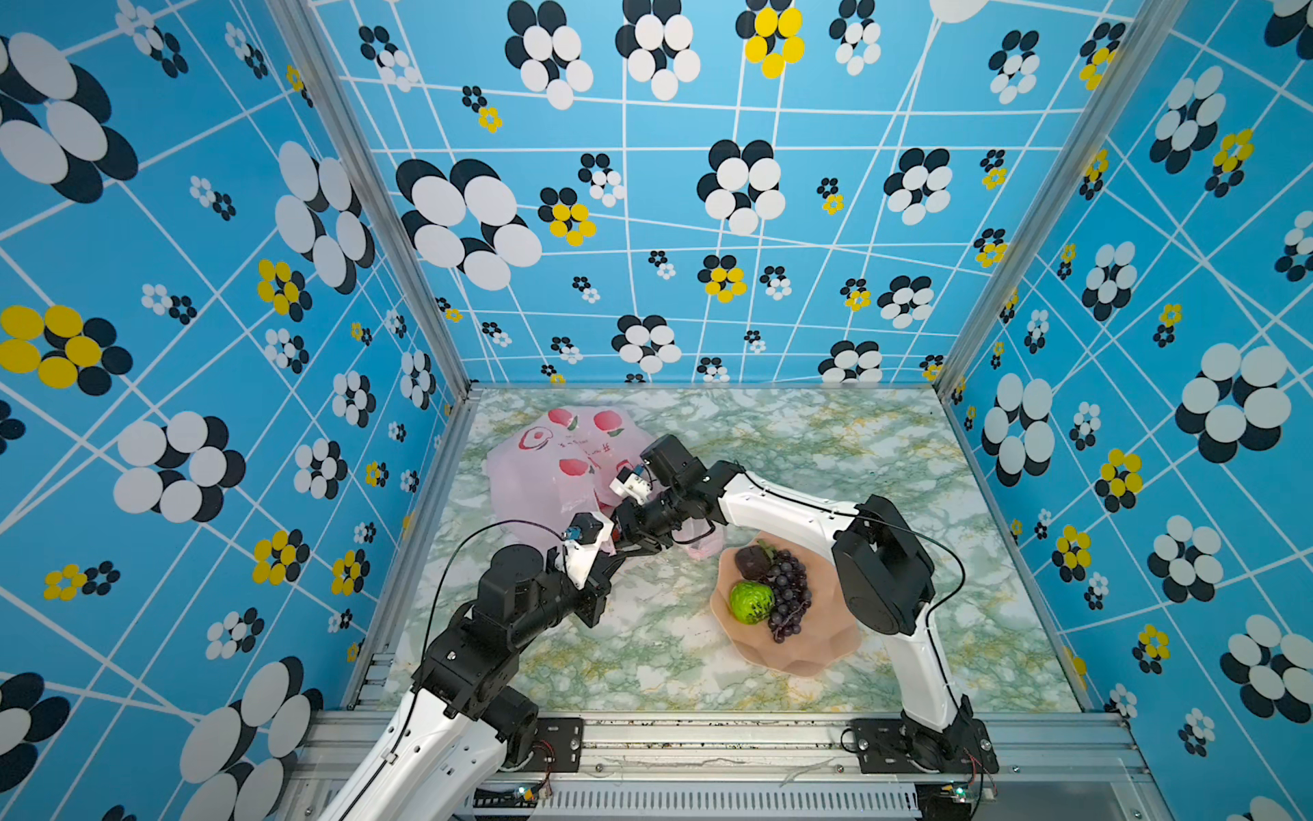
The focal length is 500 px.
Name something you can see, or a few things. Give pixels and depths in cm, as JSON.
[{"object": "purple grape bunch", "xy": [790, 611], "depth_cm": 83.0}, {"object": "aluminium front rail", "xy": [665, 765], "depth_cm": 73.9}]
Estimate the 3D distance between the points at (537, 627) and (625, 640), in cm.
29.5
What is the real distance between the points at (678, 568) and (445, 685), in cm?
49.1
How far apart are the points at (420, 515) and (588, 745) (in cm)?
58.5
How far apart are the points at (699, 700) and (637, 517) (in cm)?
30.9
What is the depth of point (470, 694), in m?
0.504
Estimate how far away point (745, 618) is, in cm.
81.5
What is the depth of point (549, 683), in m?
0.813
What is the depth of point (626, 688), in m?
0.809
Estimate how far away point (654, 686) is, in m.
0.811
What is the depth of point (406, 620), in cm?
88.3
